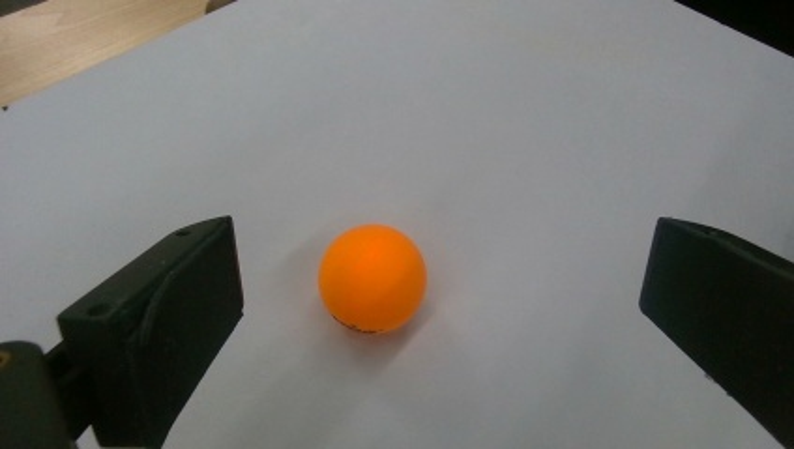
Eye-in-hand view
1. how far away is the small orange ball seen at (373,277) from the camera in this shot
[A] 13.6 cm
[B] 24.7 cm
A
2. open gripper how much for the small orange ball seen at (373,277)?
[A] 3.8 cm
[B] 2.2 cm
A
